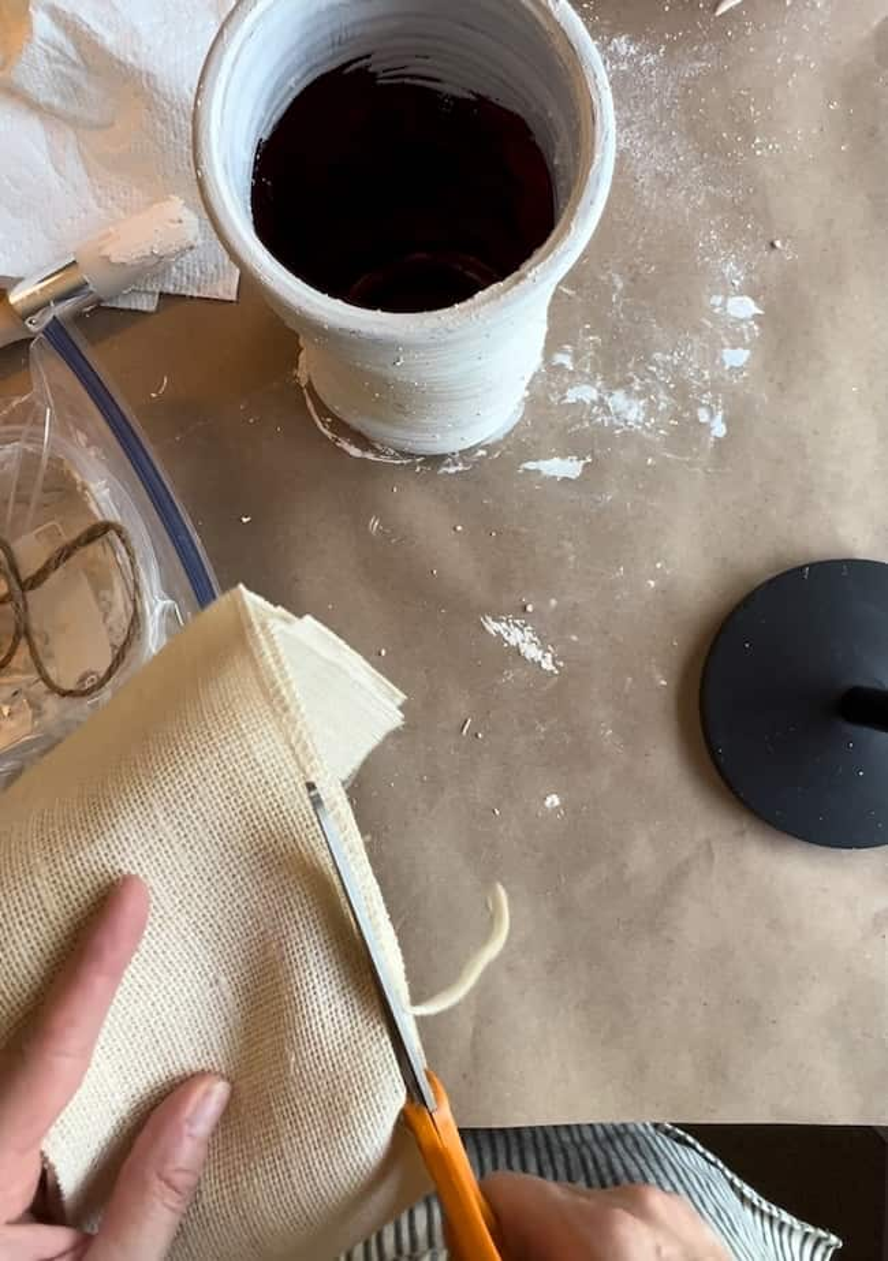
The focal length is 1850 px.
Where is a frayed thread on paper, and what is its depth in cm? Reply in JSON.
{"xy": [474, 961], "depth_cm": 54.6}
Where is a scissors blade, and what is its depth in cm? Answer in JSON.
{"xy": [377, 961], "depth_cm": 50.7}
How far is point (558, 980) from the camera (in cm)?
61.1
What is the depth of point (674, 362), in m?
0.65
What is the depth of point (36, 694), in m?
0.62
